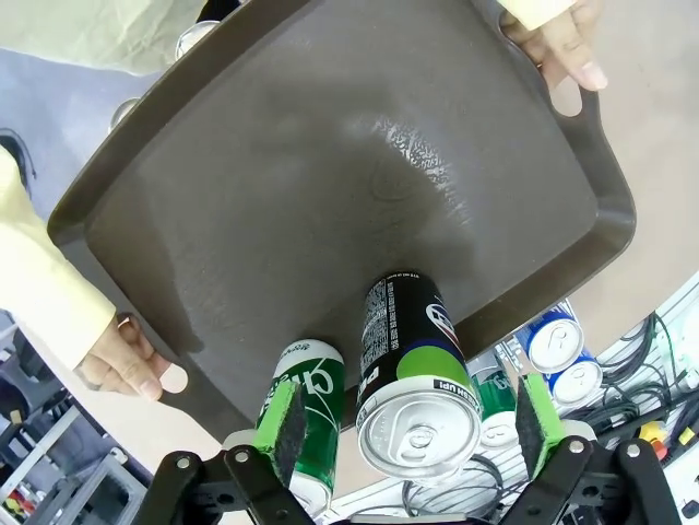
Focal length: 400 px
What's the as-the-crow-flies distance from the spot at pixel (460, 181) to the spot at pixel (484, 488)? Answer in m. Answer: 0.747 metres
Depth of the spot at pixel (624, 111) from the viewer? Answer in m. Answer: 0.346 metres
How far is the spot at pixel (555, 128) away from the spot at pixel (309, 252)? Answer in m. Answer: 0.188 metres
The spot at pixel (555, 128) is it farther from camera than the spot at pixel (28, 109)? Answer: no
